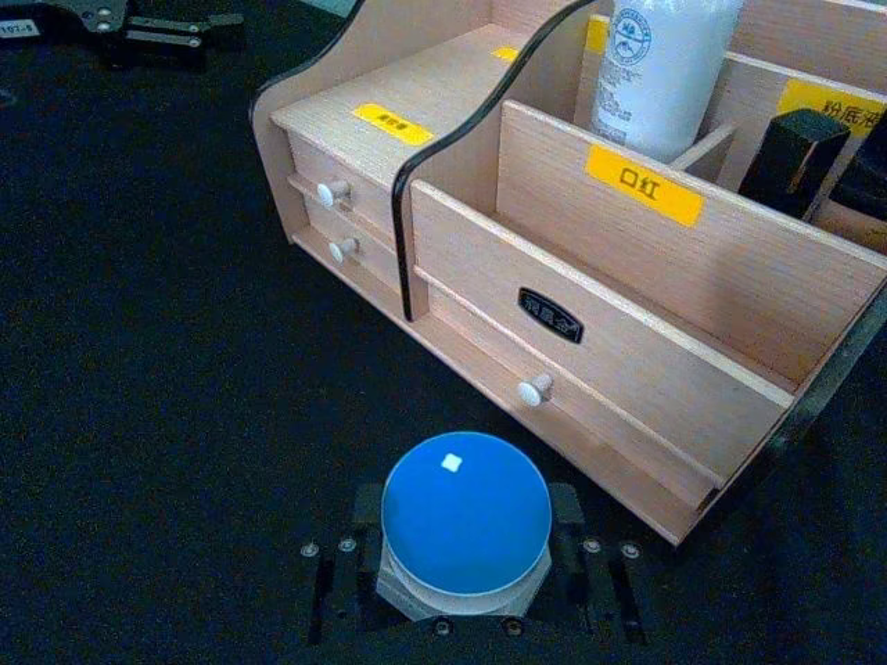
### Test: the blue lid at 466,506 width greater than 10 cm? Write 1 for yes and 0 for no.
0

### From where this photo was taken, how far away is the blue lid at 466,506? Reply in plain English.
About 15.5 cm from the camera.

